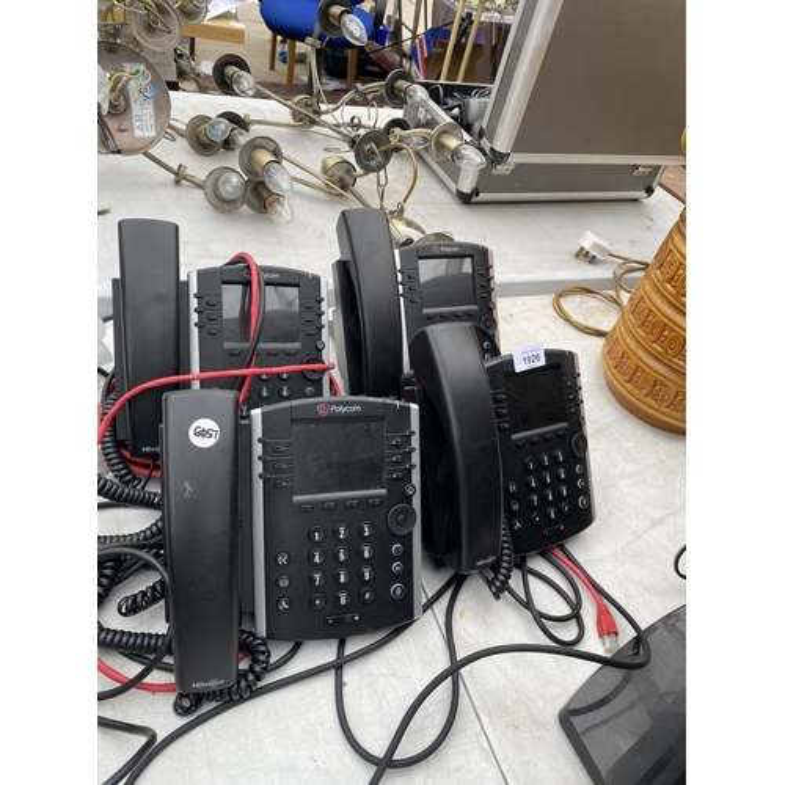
the black plastic object seen at (x=203, y=534) distance from lens = 0.587 m
the spot at pixel (x=624, y=672) depth from viewpoint = 0.705 m
farther from camera (the spot at pixel (x=526, y=581) vs the spot at pixel (x=206, y=553)) = The spot at pixel (x=526, y=581)
the spot at pixel (x=209, y=504) camera range = 0.589 m
range the black plastic object seen at (x=203, y=534) to the spot at pixel (x=624, y=672) = 0.352 m
Euclidean the spot at pixel (x=526, y=581)–the spot at pixel (x=206, y=553) = 0.310 m
